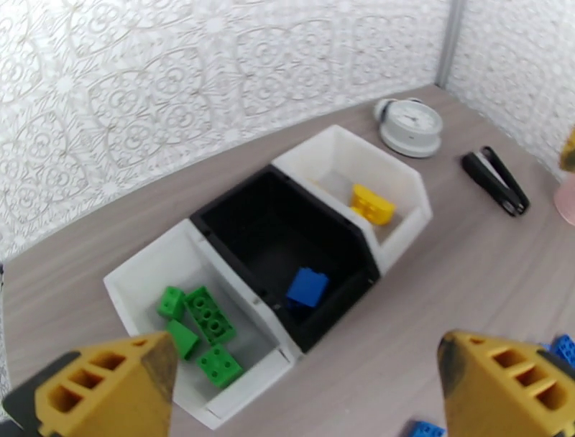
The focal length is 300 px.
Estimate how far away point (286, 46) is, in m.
0.460
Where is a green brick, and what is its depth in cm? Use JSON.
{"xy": [218, 364], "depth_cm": 24.6}
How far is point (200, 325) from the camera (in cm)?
28.5
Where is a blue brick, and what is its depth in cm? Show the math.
Position in the image: (308, 285)
Endpoints: (293, 279), (322, 294)
Size in the image = √((322 - 293)² + (294 - 279)²) = 33 px
Real size ≈ 3.4 cm
Distance from the camera = focal length · real size / size in the image = 300 · 3.4 / 33 = 30.9 cm
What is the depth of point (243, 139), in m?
0.550
